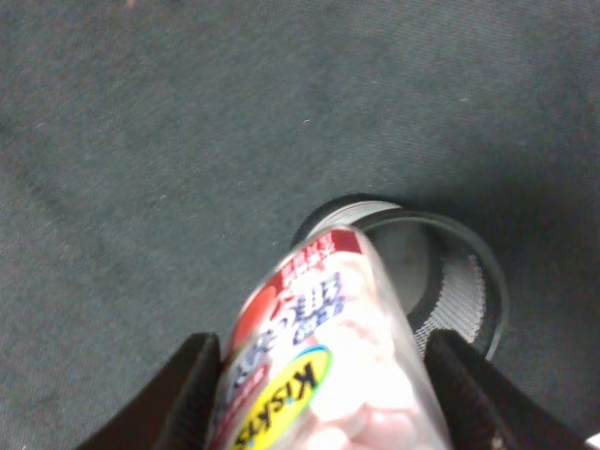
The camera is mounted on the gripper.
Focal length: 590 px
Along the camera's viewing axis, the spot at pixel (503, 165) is 0.333 m out.
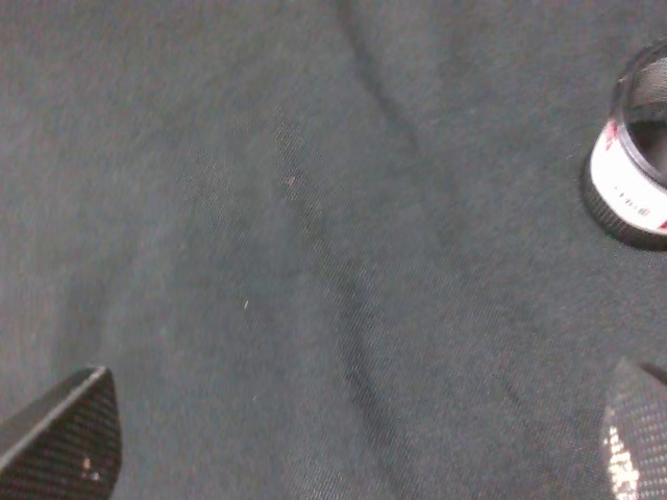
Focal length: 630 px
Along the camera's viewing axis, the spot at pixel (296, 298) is 0.390 m out.
